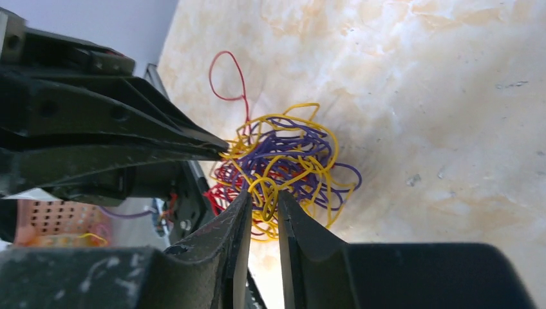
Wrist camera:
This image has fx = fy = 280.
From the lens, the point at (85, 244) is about 26.0 inches away.
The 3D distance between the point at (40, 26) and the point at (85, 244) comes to 18.7 inches.
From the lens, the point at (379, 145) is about 7.0 inches away.
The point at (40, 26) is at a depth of 18.5 inches.
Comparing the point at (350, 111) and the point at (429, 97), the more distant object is the point at (350, 111).
